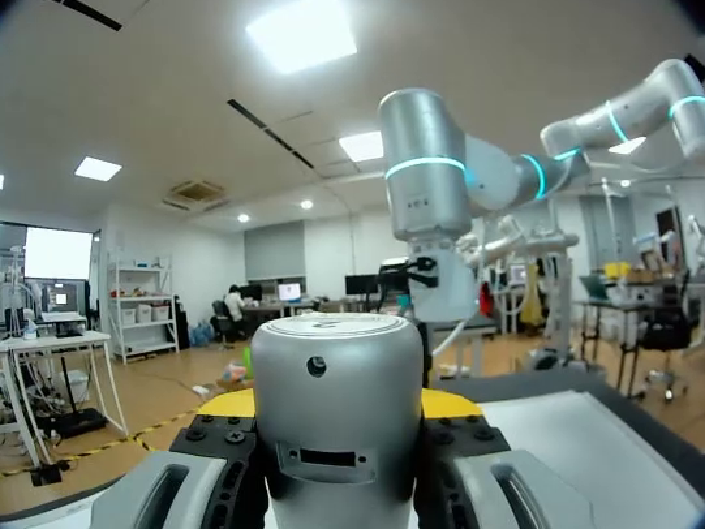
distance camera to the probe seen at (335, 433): 0.2 ft
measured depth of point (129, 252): 11.5 ft
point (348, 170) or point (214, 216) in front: point (348, 170)
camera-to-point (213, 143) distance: 8.5 ft
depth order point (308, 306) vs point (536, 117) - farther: point (308, 306)
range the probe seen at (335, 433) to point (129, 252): 16.7 ft
